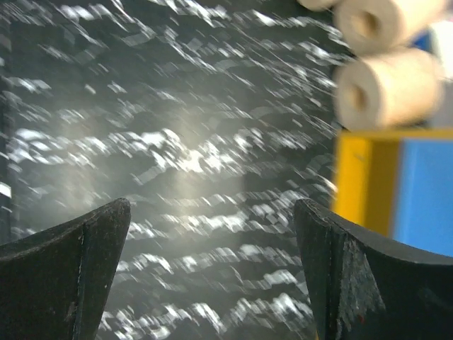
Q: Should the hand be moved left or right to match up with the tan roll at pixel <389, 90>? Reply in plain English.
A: To reach the tan roll at pixel <389, 90>, the hand has to go right.
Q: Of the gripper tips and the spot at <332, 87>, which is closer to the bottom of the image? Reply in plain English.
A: The gripper tips are nearer the bottom of the image than the spot at <332, 87>.
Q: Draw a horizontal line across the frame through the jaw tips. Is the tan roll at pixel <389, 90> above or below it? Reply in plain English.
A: In the frame, the tan roll at pixel <389, 90> is above the jaw tips.
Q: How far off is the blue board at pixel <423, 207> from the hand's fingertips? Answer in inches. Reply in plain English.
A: The blue board at pixel <423, 207> is located 14 in from the end effector's fingertips.
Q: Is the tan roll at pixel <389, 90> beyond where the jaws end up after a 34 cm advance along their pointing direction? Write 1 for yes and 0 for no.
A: 0
